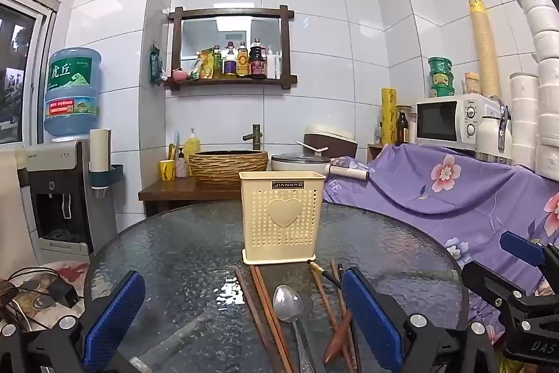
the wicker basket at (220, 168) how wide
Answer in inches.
It measures about 5.7 inches.
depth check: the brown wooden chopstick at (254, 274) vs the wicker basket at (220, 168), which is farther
The wicker basket.
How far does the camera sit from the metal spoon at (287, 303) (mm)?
289 millimeters.
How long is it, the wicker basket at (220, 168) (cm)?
around 35.2 centimeters
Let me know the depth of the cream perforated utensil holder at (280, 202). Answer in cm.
The camera is 39.7 centimeters from the cream perforated utensil holder at (280, 202).
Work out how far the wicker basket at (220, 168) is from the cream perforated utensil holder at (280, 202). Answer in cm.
Approximately 67.3 centimeters.
